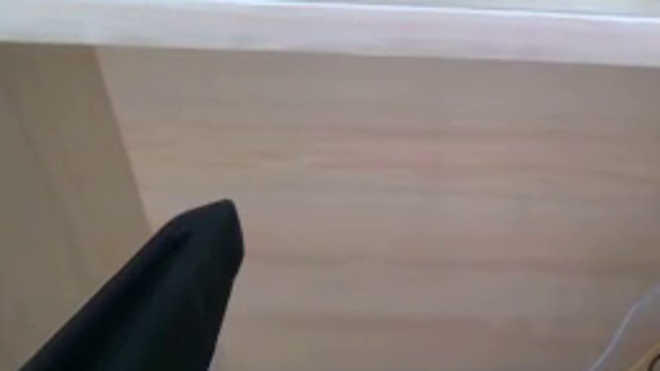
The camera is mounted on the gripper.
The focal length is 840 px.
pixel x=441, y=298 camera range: 1.053 m
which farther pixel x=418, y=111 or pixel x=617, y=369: pixel x=617, y=369
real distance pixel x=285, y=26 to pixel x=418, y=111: 0.604 m
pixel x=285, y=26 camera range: 0.280 m
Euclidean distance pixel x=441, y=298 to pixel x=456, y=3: 0.811 m
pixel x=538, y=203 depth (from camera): 0.933 m
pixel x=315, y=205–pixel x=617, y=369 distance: 0.480 m
